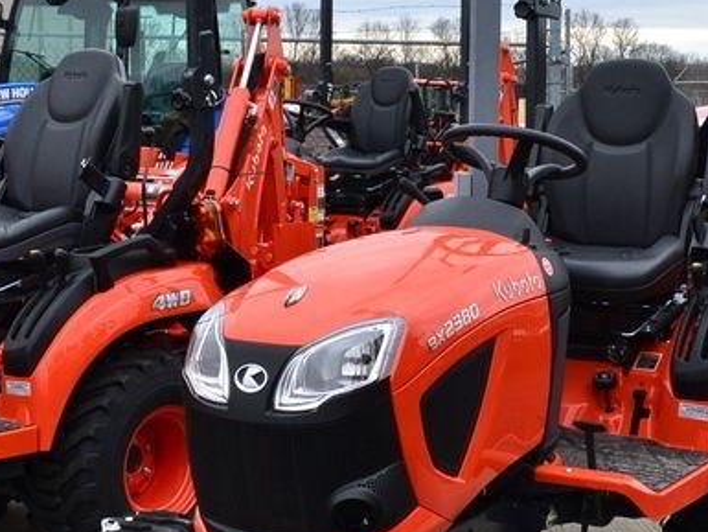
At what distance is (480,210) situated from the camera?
3987 millimetres

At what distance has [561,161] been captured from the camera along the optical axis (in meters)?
5.00

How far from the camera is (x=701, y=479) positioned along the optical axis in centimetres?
420

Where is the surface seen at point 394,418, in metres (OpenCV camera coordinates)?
(0.09, 0.34, 3.33)

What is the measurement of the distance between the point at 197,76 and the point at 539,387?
217cm

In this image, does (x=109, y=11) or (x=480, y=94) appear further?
(x=109, y=11)

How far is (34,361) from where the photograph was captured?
201 inches

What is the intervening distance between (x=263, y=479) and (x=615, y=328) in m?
1.73

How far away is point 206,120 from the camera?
560 cm

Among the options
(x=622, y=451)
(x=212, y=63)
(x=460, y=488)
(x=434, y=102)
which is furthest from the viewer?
(x=434, y=102)

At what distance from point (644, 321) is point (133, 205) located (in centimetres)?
220

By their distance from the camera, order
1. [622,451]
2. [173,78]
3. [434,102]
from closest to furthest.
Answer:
[622,451]
[173,78]
[434,102]

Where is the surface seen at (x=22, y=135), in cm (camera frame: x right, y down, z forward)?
(-126, -50, 588)

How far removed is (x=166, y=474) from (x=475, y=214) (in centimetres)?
210

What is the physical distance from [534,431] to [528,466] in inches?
5.4

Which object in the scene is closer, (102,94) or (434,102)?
(102,94)

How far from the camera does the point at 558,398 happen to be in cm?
401

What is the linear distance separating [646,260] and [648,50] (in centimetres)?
863

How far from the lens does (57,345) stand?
511cm

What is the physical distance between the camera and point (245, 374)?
337cm

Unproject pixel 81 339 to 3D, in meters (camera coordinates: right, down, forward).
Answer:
(-0.91, 0.25, 5.15)

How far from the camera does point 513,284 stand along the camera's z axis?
146 inches

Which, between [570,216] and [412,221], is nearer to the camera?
[412,221]
